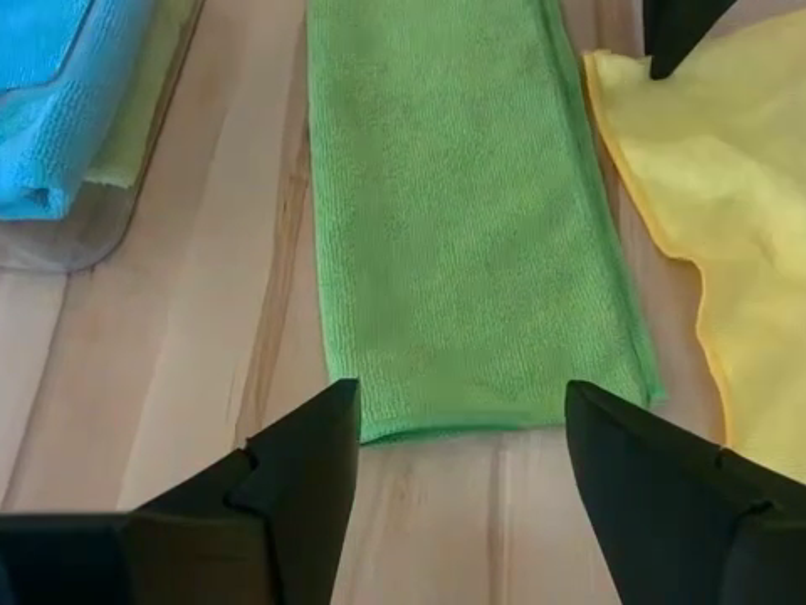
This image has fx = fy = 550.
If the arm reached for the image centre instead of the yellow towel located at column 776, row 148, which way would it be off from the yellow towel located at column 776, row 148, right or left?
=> left
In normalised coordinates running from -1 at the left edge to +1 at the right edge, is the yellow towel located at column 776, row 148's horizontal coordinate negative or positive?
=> positive
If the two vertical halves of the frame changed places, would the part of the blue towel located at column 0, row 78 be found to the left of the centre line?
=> no
